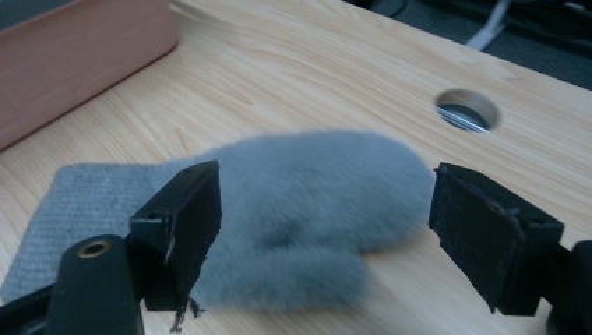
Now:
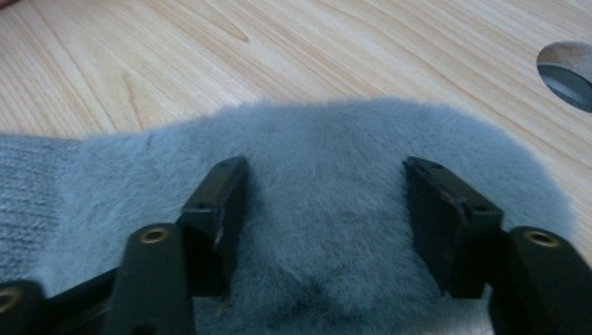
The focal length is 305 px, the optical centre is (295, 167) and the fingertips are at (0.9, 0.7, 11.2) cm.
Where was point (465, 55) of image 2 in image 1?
[390, 102]
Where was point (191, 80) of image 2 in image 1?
[218, 129]
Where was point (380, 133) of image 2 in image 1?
[330, 147]
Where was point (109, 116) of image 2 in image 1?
[170, 154]
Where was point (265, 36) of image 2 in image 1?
[262, 100]
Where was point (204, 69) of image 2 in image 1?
[225, 122]
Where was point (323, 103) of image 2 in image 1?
[295, 134]
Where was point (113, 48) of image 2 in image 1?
[168, 114]
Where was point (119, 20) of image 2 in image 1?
[169, 97]
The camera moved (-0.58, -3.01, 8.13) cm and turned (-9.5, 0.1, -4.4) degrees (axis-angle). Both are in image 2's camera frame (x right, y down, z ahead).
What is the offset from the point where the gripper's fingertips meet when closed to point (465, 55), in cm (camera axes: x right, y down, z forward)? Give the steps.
Match in image 1: (390, 102)
Lens distortion: small
Without the rotation = (390, 102) rotated by (9.5, -0.1, 4.4) degrees = (401, 55)
Disparity in x = 401 − 465 = -64 px
Pixels from centre = 401 − 295 = 106 px
Depth = (focal length × move right − pixels from centre × move ahead) ÷ disparity = (305 × (-0.58) − 106 × 8.13) ÷ (-64) = (-176.9 − 861.78) ÷ (-64) = -1038.68 ÷ (-64) = 16.2 cm
Right of the camera = (x − centre x) × depth ÷ focal length = (465 − 295) × 16.2 ÷ 305 = 9.0 cm
Down from the camera = (y − centre y) × depth ÷ focal length = (55 − 167) × 16.2 ÷ 305 = -5.9 cm
From the fingertips = (right, down, depth) − fingertips = (9.0, -5.9, 16.2) − (0.9, 0.7, 11.2) = (8.1, -6.6, 5.0) cm
Between the fingers? no
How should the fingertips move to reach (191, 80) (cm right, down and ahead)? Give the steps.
Match in image 1: (218, 129)
Lens distortion: small
Without the rotation = (218, 129) rotated by (9.5, -0.1, 4.4) degrees = (220, 70)
Disparity in x = 220 − 191 = 29 px
Pixels from centre = 220 − 295 = -75 px
Depth = (focal length × move right − pixels from centre × move ahead) ÷ disparity = (305 × (-0.58) − (-75) × 8.13) ÷ 29 = (-176.9 − (-609.75)) ÷ 29 = 432.85 ÷ 29 = 14.9 cm
Right of the camera = (x − centre x) × depth ÷ focal length = (191 − 295) × 14.9 ÷ 305 = -5.1 cm
Down from the camera = (y − centre y) × depth ÷ focal length = (80 − 167) × 14.9 ÷ 305 = -4.3 cm
From the fingertips = (right, down, depth) − fingertips = (-5.1, -4.3, 14.9) − (0.9, 0.7, 11.2) = (-6.0, -5.0, 3.7) cm
Between the fingers? no
